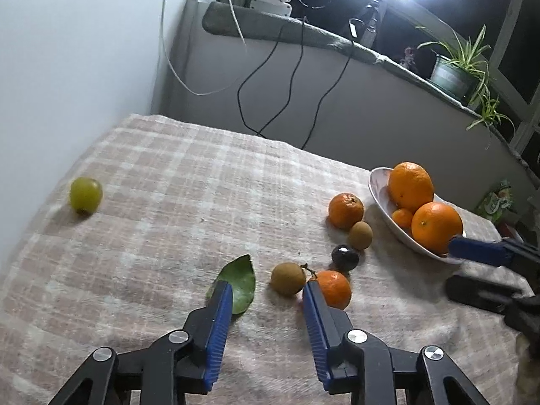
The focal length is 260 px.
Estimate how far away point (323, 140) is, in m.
0.669
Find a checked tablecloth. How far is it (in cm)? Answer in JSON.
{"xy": [172, 202], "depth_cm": 23.2}
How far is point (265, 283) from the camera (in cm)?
20.1
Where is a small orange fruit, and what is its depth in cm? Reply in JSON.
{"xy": [402, 217], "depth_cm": 29.3}
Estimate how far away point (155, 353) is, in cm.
6.9
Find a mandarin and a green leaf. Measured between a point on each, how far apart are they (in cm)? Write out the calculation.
Mandarin: at (346, 210), depth ≈ 26.0 cm
Green leaf: at (238, 283), depth ≈ 18.8 cm
Difference across the image ≈ 11.7 cm
Depth difference = 26.0 - 18.8 = 7.2 cm
Straight-line distance = sqrt(difference across the image^2 + depth difference^2) = sqrt(11.7^2 + 7.2^2) = 13.7 cm
